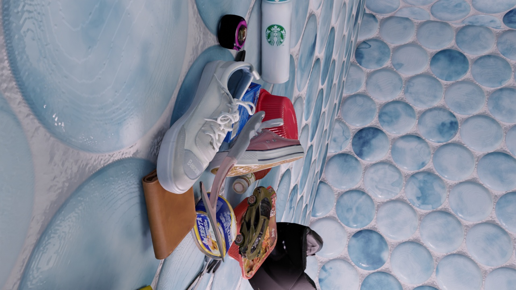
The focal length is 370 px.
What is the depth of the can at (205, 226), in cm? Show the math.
Edge pixels: (219, 195), (219, 258)
Real size ≈ 11.9 cm
Apparent size = 258 - 195 = 63 px
Distance = focal length · real size / apparent size = 370 · 11.9 / 63 = 69.9 cm
